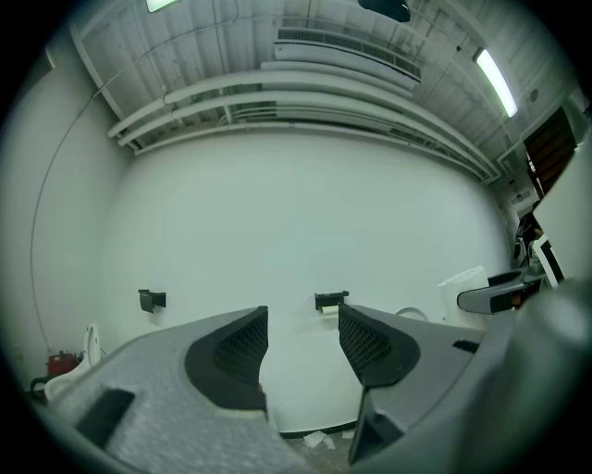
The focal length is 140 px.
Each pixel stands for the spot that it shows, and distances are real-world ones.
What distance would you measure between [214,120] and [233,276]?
1.766 m

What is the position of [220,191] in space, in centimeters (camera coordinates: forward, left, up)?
(91.6, 56.5, 32.9)

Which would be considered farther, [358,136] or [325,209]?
[358,136]

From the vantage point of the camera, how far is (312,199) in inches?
36.99

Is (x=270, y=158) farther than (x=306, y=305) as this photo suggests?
Yes

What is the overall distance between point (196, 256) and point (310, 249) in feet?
2.359

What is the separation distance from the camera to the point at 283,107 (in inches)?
39.25

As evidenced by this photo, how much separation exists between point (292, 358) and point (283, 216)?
2.807 ft

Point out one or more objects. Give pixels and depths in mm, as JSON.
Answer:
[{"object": "holder", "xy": [330, 299], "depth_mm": 731}]

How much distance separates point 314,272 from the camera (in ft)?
2.591

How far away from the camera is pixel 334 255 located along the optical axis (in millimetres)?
827

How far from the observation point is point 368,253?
846mm

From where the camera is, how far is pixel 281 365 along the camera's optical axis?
24.22 inches

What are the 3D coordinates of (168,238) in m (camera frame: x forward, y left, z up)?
(0.780, 0.915, -0.015)

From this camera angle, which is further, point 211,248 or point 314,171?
point 314,171

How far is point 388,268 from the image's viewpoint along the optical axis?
32.62 inches

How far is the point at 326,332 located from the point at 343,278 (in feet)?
1.095

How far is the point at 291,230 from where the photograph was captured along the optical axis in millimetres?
859
